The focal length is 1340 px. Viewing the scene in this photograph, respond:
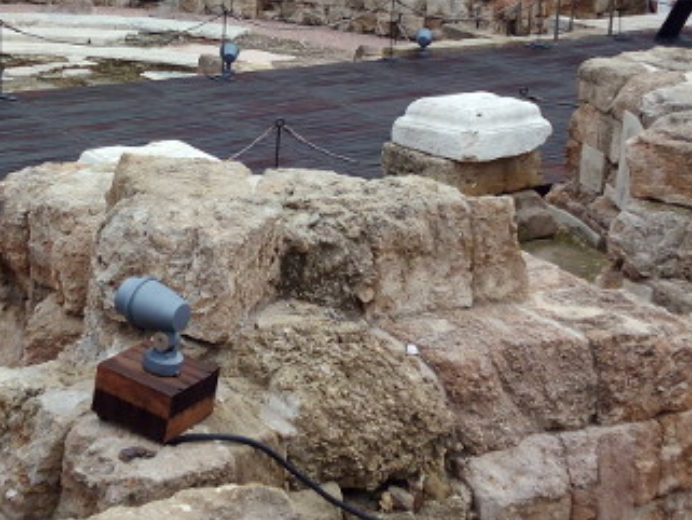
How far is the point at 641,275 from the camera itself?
653 cm

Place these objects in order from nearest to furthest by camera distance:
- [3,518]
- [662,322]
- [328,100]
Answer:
[3,518]
[662,322]
[328,100]

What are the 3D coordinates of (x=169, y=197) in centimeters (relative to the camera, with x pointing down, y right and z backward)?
(-21, -59, -443)

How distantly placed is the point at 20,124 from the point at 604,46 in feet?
19.7

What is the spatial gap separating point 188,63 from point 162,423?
29.4 ft

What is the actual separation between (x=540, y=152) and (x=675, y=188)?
8.05ft

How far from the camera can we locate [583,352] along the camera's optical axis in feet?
15.0

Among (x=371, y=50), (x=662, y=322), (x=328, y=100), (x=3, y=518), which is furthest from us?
(x=371, y=50)

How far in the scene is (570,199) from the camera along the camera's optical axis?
27.5 feet

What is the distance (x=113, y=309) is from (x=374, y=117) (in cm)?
621

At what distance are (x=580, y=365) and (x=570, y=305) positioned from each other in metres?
0.45

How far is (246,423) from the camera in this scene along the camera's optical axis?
3902 mm

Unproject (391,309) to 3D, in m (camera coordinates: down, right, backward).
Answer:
(0.16, 0.15, -4.63)

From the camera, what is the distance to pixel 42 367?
4.33 m

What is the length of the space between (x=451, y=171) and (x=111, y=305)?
384 cm

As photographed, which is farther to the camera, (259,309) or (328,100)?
(328,100)

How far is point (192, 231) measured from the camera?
162 inches

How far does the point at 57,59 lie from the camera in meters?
12.3

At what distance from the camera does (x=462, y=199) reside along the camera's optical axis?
4.78 metres

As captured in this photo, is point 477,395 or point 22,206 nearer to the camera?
point 477,395

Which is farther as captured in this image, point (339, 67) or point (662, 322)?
point (339, 67)

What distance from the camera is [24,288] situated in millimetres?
5451

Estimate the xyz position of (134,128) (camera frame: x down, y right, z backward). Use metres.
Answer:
(-0.95, -1.54, -9.62)
